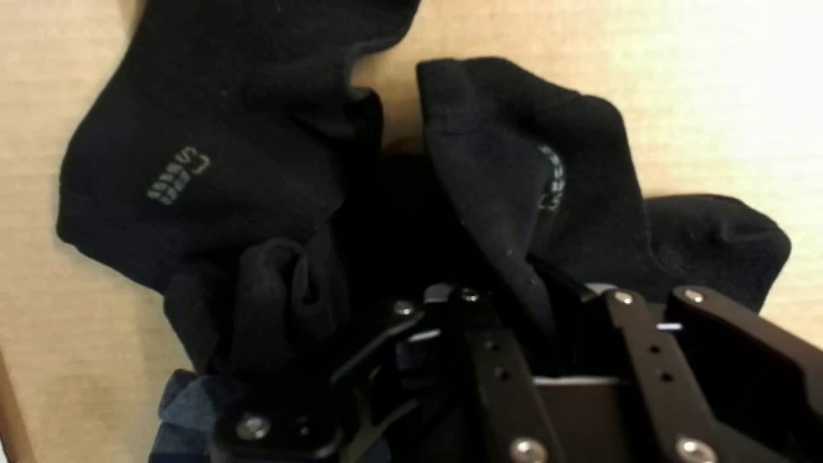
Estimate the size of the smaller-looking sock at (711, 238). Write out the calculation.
Real size ≈ 5.3 cm
Edge pixels: (645, 204), (778, 272)
Apparent size = √((778 - 645)² + (272 - 204)²) = 149 px
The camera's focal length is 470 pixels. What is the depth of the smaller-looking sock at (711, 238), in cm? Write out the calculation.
Depth = focal length × real size / apparent size = 470 × 5.3 / 149 = 16.7 cm
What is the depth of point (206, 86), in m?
0.153
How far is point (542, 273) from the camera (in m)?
0.143
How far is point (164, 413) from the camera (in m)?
0.160
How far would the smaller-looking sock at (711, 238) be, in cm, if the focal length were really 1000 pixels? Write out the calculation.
Depth = focal length × real size / apparent size = 1000 × 5.3 / 149 = 35.6 cm
